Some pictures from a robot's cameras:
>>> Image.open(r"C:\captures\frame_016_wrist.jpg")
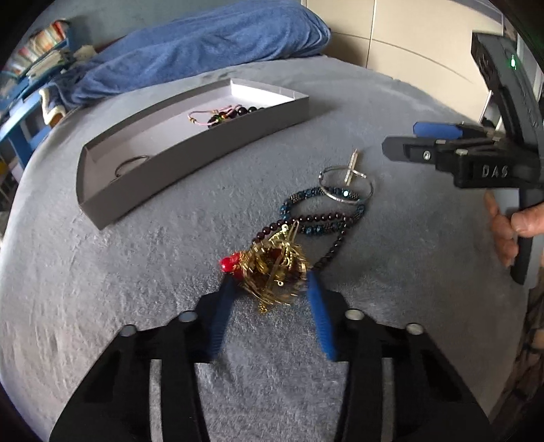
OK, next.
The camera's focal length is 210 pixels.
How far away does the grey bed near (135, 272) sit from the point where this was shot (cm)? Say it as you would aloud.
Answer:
thirteen centimetres
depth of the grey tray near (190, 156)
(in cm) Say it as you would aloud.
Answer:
eighteen centimetres
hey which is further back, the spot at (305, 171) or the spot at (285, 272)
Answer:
the spot at (305, 171)
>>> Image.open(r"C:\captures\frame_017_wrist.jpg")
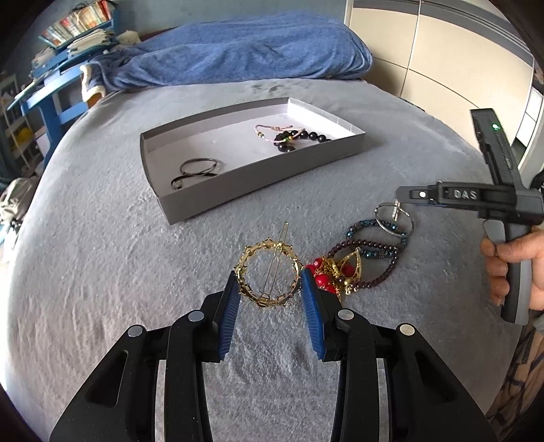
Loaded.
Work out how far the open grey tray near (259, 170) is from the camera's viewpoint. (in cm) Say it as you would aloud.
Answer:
twenty centimetres
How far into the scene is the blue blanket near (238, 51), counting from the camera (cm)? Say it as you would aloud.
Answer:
sixty-five centimetres
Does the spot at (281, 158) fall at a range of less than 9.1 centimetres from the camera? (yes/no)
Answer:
no
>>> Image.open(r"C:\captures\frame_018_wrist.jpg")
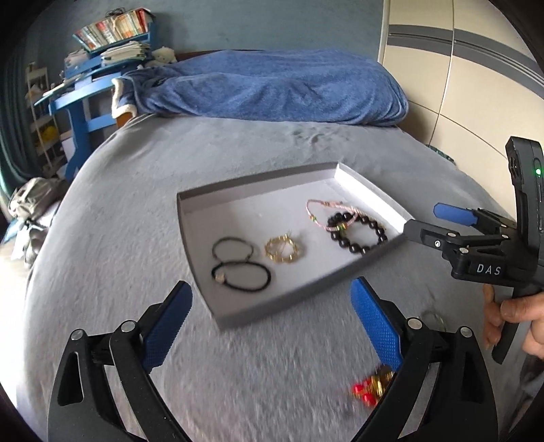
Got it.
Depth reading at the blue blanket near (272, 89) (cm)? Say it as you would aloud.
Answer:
seventy-three centimetres
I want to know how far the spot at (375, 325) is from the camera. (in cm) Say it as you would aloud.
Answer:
eight centimetres
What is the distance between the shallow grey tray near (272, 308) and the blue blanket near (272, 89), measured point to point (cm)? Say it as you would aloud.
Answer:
eighty-four centimetres
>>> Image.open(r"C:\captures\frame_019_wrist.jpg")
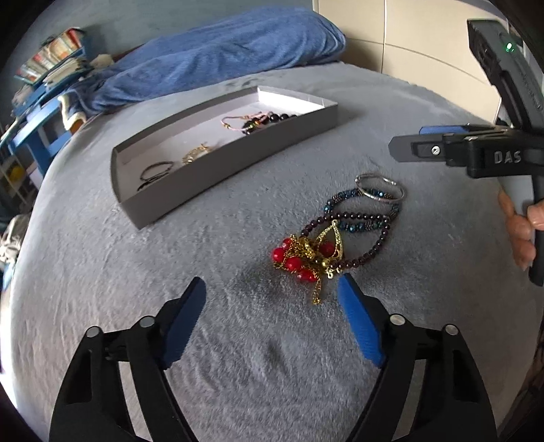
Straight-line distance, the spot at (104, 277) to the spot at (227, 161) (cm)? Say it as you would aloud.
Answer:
sixteen centimetres
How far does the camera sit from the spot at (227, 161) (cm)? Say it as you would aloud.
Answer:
nineteen centimetres
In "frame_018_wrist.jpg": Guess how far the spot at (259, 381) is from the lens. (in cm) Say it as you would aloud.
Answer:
fourteen centimetres
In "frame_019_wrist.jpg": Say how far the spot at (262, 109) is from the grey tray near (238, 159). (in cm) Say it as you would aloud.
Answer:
nineteen centimetres
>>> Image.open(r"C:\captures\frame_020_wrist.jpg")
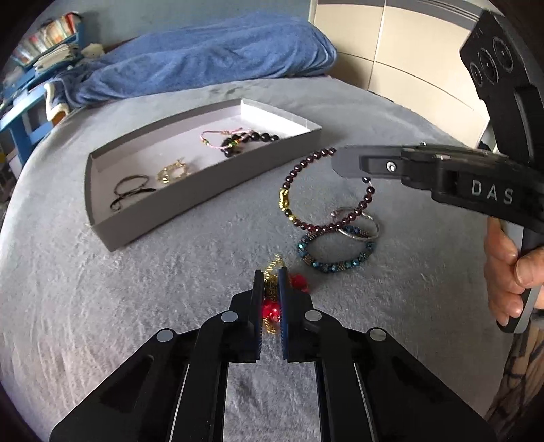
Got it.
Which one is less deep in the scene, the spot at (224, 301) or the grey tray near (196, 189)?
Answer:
the spot at (224, 301)
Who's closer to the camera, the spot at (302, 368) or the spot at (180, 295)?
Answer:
the spot at (302, 368)
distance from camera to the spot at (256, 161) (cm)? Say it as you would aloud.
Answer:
twenty-one centimetres
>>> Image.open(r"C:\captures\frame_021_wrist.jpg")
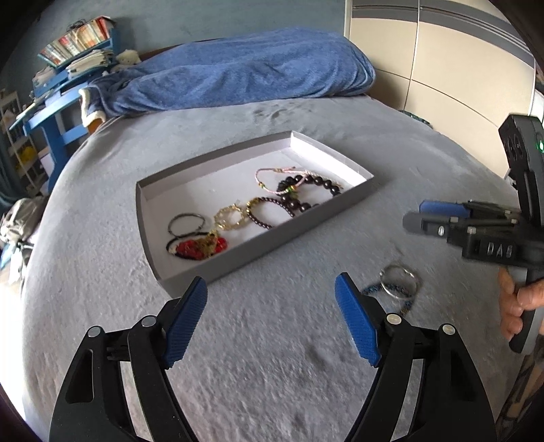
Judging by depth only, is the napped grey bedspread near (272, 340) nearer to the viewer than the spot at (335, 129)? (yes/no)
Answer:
yes
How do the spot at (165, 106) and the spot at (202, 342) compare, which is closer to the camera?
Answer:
the spot at (202, 342)
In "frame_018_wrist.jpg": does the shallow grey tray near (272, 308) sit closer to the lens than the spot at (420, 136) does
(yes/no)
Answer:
yes
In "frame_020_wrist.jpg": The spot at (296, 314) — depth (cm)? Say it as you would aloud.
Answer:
eight centimetres
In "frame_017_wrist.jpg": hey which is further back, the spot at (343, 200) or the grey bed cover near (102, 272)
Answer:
the spot at (343, 200)
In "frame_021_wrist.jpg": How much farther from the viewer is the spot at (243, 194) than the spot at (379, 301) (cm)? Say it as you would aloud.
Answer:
eleven centimetres
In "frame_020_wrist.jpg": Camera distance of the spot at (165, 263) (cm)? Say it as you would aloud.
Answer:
fifteen centimetres
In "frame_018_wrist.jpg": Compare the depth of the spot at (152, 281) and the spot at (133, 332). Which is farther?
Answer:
the spot at (152, 281)
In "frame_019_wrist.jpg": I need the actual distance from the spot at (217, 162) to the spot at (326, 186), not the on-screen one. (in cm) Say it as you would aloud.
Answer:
ten centimetres
